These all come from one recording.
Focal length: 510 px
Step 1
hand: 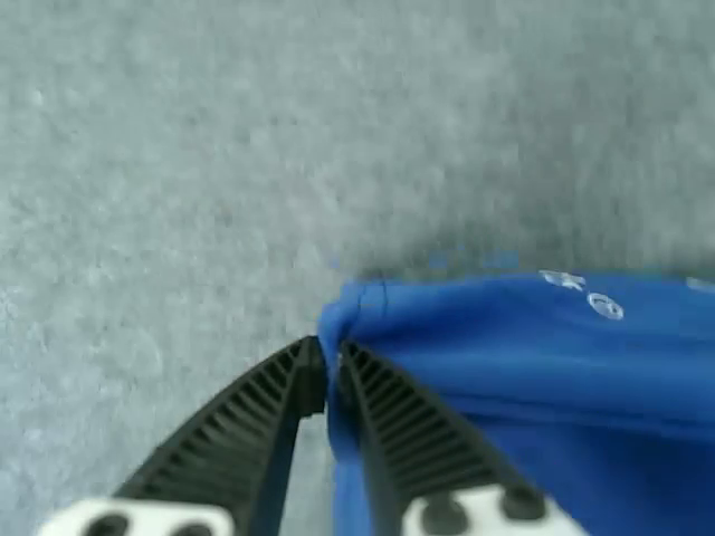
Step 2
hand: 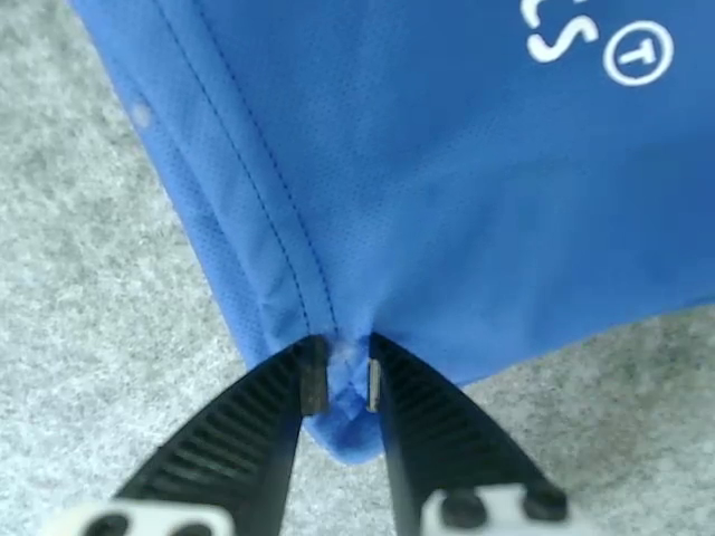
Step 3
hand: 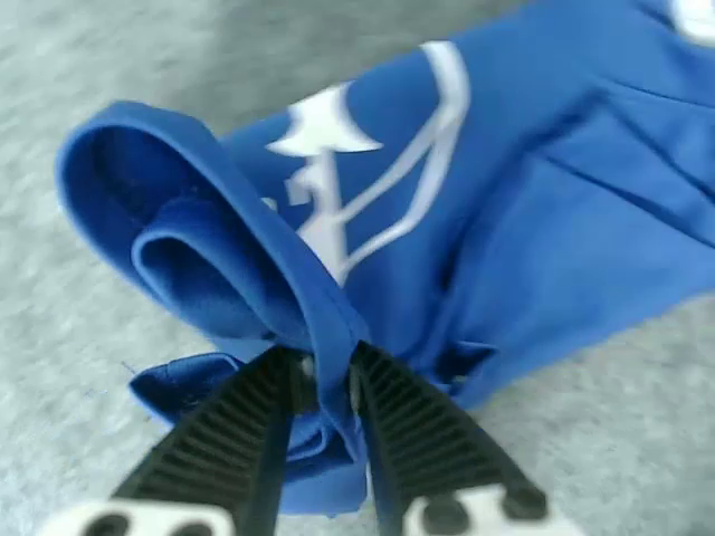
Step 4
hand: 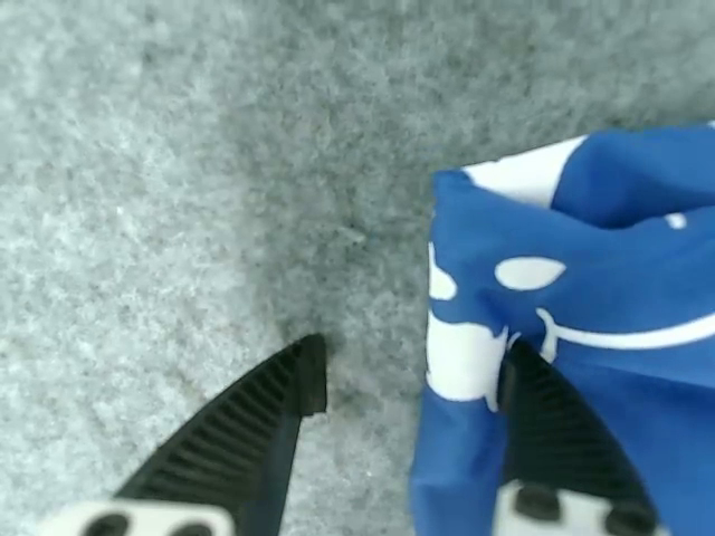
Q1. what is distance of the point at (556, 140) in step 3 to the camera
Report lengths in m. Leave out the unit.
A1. 0.173

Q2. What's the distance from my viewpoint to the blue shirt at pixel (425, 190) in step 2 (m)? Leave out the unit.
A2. 0.111

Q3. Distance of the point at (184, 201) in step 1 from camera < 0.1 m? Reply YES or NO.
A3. NO

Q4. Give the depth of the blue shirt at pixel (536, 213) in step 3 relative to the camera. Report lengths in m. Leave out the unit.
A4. 0.176

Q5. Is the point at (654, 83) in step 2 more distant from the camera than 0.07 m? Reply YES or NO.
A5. YES

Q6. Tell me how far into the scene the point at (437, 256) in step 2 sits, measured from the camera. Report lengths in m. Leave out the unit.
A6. 0.119

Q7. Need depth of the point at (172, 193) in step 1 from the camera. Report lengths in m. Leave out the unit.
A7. 0.205

